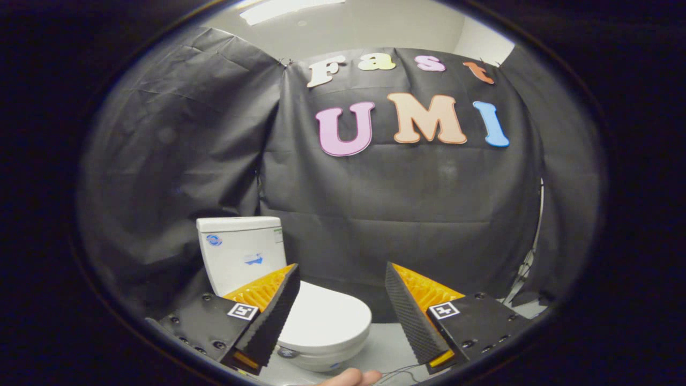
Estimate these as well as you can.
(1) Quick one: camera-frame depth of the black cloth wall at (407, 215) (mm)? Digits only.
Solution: 689
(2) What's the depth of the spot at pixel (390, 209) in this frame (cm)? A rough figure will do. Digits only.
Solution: 71
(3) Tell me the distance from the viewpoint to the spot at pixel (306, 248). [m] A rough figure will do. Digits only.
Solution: 0.84
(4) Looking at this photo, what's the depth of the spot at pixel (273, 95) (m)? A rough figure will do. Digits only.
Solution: 0.86
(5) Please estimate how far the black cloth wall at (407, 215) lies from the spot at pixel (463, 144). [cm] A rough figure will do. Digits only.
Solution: 44
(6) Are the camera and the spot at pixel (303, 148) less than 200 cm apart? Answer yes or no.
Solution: Yes
